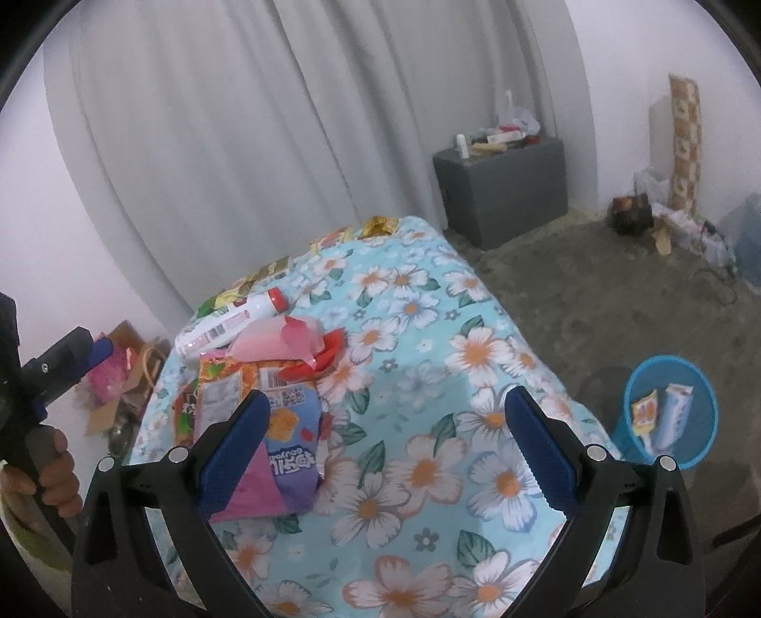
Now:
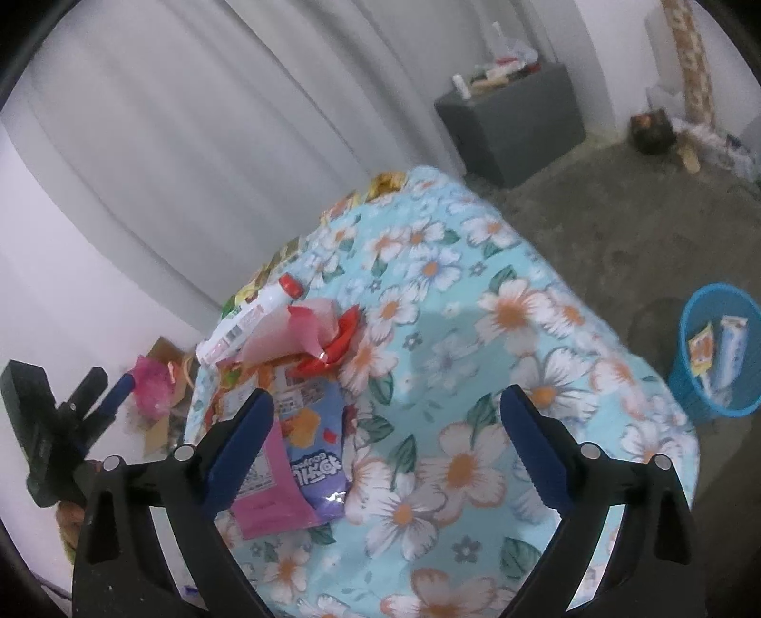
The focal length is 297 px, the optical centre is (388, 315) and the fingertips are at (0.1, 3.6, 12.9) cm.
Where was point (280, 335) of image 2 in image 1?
[272, 340]
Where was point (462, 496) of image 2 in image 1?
[424, 493]
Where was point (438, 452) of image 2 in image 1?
[404, 456]
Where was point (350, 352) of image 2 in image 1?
[331, 367]
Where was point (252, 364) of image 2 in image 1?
[237, 361]
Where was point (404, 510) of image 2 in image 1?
[370, 505]
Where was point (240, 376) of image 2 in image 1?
[222, 370]
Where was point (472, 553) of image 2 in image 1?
[431, 542]
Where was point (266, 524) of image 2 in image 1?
[234, 509]
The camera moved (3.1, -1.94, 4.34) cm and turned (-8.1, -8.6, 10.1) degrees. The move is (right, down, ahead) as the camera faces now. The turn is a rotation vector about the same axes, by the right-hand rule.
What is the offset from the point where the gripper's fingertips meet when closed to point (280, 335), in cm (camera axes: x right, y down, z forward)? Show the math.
In image 1: (272, 340)
Lens distortion: small
Corrected for the turn = (272, 340) rotated by (8.1, 8.6, -10.1) degrees = (323, 313)
Parallax in x = 323 - 280 = 43 px
Pixels from centre = 323 - 388 = -65 px
Depth = (focal length × move right - pixels from centre × move ahead) / parallax = (297 × 3.1 - (-65) × 4.34) / 43 = (920.7 - (-282.1)) / 43 = 1202.8 / 43 = 28.0 cm
Right of the camera ≈ -10.7 cm
Down from the camera ≈ 2.0 cm
Offset = (right, down, depth) - fingertips = (-10.7, 2.0, 28.0) - (0.1, 3.6, 12.9) = (-10.8, -1.6, 15.1) cm
If I closed now, would that point be between the fingertips? no
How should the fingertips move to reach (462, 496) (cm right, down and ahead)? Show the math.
In image 1: (424, 493)
Lens distortion: significant, but it mostly cancels in the depth
Corrected for the turn = (424, 493) rotated by (8.1, 8.6, -10.1) degrees = (493, 433)
Parallax in y = 433 - 496 = -63 px
Pixels from centre = 433 - 315 = 118 px
Depth = (focal length × move down - pixels from centre × move ahead) / parallax = (297 × (-1.94) - 118 × 4.34) / (-63) = (-576.18 - 512.12) / (-63) = -1088.3 / (-63) = 17.3 cm
Right of the camera ≈ 5.1 cm
Down from the camera ≈ 12.5 cm
Offset = (right, down, depth) - fingertips = (5.1, 12.5, 17.3) - (0.1, 3.6, 12.9) = (5.0, 8.9, 4.4) cm
If I closed now, would that point be between the fingertips? no
